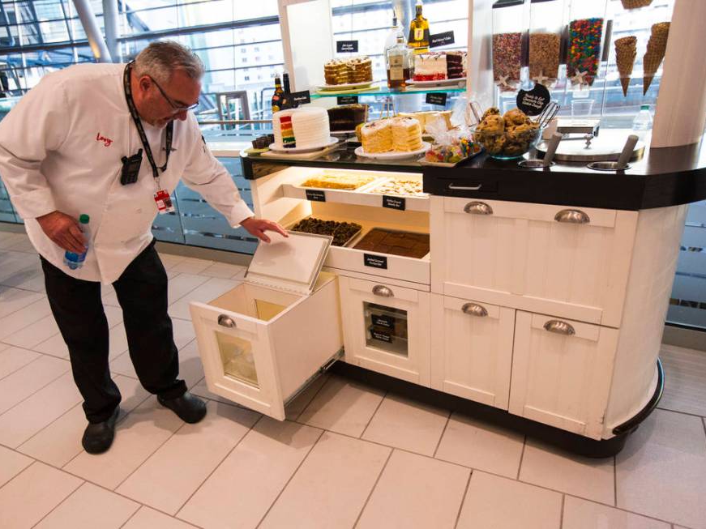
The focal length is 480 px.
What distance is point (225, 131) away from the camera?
3.83 m

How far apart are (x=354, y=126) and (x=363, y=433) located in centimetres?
149

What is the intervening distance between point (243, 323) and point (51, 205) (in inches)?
29.5

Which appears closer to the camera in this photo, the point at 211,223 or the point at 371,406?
the point at 371,406

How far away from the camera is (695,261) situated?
2.39 metres

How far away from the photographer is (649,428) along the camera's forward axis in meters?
1.95

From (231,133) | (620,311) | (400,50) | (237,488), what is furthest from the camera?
(231,133)

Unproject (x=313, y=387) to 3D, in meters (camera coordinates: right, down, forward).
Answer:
(-0.19, 0.60, 2.36)

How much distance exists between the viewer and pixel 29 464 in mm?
2011

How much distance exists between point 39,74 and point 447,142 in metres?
7.60

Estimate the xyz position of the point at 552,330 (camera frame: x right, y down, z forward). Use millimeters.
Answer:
(690, 230, 1666)

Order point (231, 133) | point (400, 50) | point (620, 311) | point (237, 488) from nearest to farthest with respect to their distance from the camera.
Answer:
point (620, 311)
point (237, 488)
point (400, 50)
point (231, 133)

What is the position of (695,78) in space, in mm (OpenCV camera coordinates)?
(1131, -615, 1589)

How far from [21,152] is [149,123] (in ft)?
1.32

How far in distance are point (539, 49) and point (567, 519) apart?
168 cm

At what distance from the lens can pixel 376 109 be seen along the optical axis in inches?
129

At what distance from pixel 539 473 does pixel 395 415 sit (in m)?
0.62

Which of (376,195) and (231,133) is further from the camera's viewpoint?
(231,133)

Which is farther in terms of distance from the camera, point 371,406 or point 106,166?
point 371,406

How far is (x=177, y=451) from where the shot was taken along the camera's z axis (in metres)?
2.02

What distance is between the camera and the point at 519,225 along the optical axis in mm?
1597

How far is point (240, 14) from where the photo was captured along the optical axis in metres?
4.83

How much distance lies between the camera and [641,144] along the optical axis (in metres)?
1.60
